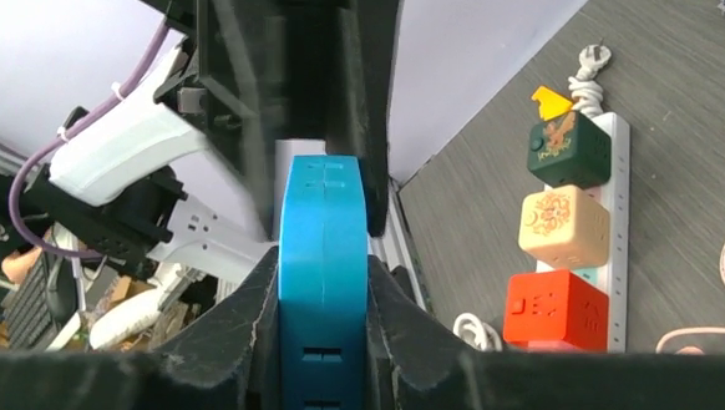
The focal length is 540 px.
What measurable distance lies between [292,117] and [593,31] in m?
0.598

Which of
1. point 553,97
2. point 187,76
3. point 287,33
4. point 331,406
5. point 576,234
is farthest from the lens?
point 553,97

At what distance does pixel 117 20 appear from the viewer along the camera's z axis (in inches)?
26.71

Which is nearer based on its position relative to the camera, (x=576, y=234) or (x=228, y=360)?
(x=228, y=360)

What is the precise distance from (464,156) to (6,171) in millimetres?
662

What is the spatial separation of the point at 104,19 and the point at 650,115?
655 mm

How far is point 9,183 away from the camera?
75.1cm

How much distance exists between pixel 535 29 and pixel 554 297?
508 millimetres

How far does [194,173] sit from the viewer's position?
86.7 centimetres

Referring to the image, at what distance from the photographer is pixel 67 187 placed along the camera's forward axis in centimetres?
43.3

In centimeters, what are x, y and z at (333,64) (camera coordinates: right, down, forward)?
(-1.1, -5.0, 18.9)

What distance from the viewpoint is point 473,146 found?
0.765m

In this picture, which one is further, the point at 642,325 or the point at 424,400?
the point at 642,325

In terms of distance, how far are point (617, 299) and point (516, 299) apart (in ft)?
0.290

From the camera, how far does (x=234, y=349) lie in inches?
3.03

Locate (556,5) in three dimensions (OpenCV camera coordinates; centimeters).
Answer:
(28.0, -29.0, 78.8)

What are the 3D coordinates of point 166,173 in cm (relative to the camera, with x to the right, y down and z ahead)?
(-19.3, -3.1, 52.0)

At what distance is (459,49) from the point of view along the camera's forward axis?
0.810 metres

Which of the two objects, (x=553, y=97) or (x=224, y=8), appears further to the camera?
(x=553, y=97)

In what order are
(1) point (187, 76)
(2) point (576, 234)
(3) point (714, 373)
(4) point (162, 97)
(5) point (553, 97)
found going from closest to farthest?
(3) point (714, 373) → (1) point (187, 76) → (4) point (162, 97) → (2) point (576, 234) → (5) point (553, 97)

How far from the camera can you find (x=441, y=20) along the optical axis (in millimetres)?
775

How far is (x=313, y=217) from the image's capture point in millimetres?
102

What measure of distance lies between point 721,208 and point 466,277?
0.280m
